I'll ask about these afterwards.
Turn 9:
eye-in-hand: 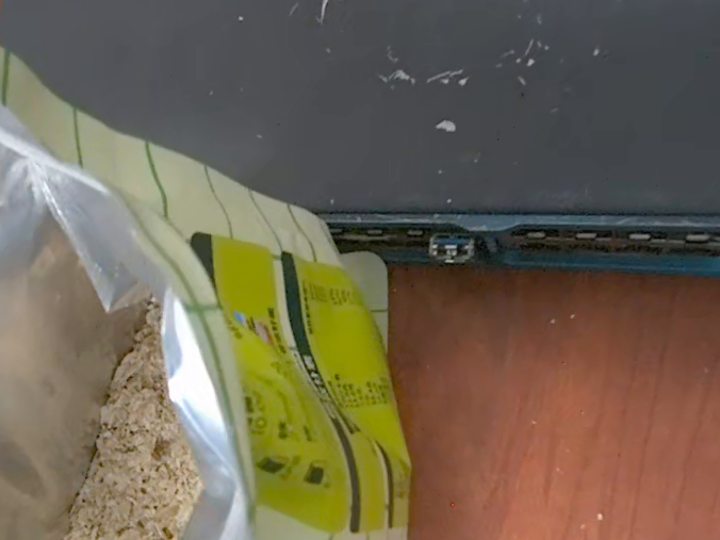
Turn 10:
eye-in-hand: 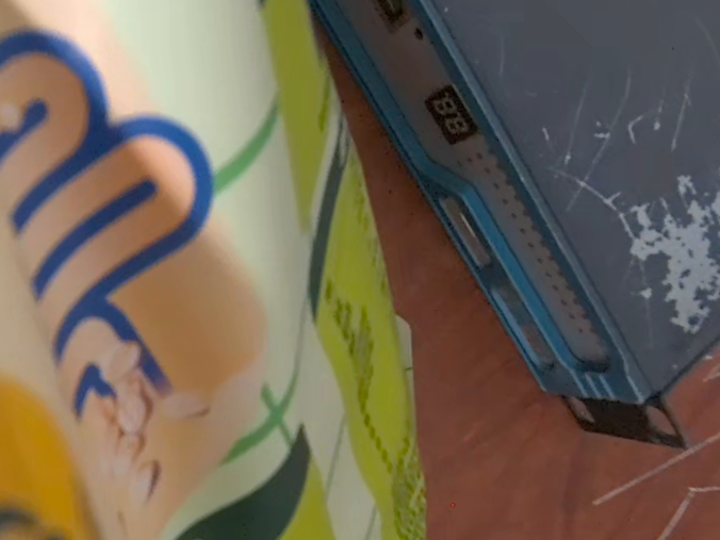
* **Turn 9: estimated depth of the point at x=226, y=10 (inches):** 12
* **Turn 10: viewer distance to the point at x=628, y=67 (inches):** 10
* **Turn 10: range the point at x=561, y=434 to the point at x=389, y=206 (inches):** 4
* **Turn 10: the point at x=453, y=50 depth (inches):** 9
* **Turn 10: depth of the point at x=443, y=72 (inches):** 9
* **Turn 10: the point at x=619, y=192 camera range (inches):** 10
